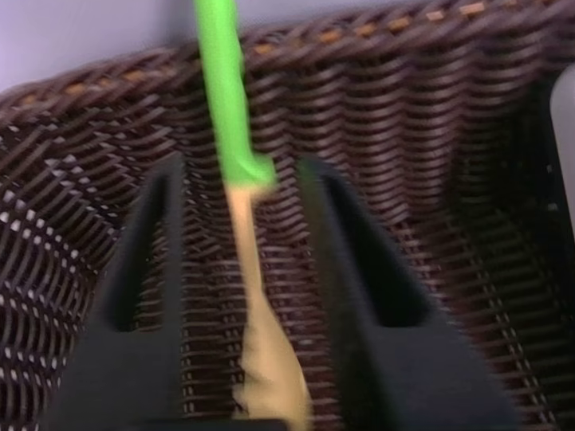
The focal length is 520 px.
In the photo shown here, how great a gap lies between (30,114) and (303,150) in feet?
0.31

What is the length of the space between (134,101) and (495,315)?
160mm

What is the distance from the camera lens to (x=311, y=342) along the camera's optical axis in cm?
21.5

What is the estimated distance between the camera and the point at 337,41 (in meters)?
0.15

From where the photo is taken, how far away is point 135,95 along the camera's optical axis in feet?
0.51

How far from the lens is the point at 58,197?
0.596 ft

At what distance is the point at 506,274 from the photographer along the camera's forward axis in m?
0.23

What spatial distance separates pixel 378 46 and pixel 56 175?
11.7 cm

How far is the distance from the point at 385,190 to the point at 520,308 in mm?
68

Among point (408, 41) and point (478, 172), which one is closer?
point (408, 41)

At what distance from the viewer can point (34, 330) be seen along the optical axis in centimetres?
17.0

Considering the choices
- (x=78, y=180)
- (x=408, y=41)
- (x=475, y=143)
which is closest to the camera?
(x=408, y=41)

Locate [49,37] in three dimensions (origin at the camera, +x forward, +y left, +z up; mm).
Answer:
(163, 81, 61)

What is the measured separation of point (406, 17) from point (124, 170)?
0.11 meters

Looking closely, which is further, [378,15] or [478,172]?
[478,172]

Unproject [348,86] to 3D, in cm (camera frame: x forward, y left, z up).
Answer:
(16.7, -1.9, 4.1)

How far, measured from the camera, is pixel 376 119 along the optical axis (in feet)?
0.60

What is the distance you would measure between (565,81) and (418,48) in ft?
0.15

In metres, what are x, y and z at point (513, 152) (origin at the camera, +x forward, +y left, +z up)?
(0.211, -0.084, 0.024)

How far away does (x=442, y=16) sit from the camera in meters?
0.16

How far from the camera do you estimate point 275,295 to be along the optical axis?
0.22 metres

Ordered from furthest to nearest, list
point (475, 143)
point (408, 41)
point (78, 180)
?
point (475, 143)
point (78, 180)
point (408, 41)
